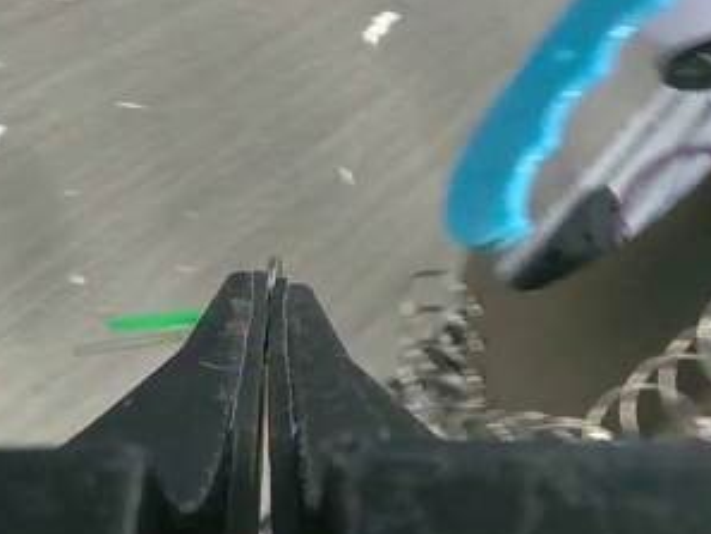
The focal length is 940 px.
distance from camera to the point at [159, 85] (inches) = 15.4
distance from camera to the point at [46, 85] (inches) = 13.9
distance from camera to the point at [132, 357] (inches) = 14.4
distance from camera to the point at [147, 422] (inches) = 3.4
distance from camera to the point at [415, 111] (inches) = 20.1
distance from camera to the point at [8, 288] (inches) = 13.1
